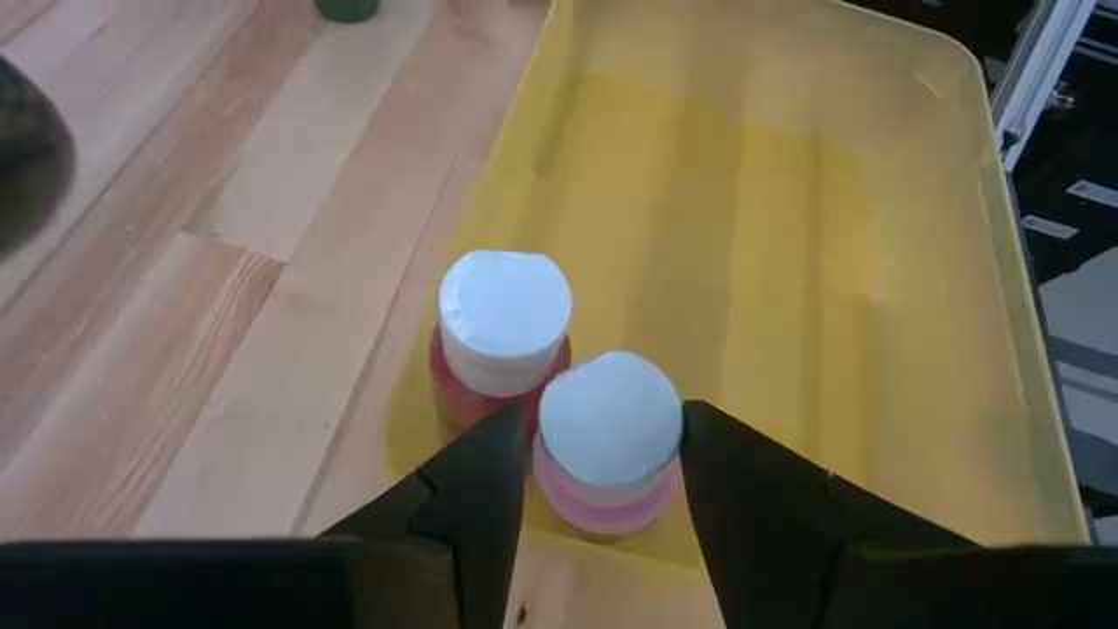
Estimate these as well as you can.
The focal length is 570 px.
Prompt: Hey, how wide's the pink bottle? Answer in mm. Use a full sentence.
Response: The width across the pink bottle works out to 25mm.

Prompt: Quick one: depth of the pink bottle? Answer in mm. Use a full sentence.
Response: The pink bottle lies at roughly 99mm from the camera.

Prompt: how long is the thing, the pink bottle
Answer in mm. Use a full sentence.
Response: The overall length of the pink bottle works out to 36mm.

